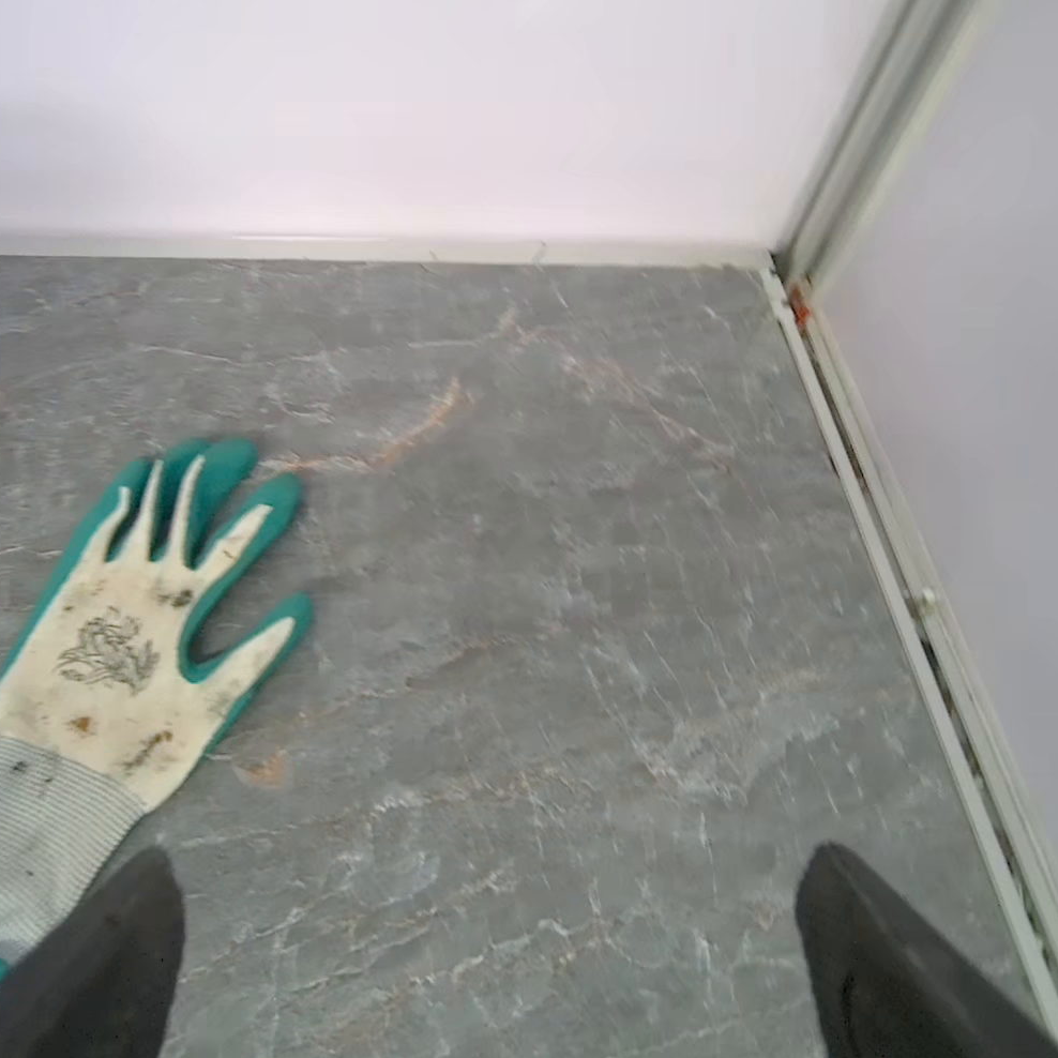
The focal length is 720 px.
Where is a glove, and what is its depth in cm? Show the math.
Pixel: (106, 711)
Edges: (17, 644), (188, 774)
Span in pixels = √((188 − 17)² + (774 − 644)²) = 215 px
True span ≈ 9.6 cm
Distance = focal length × true span ÷ span in pixels = 720 × 9.6 ÷ 215 = 32.1 cm
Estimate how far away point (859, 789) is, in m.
0.329
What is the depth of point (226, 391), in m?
0.414
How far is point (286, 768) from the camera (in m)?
0.310
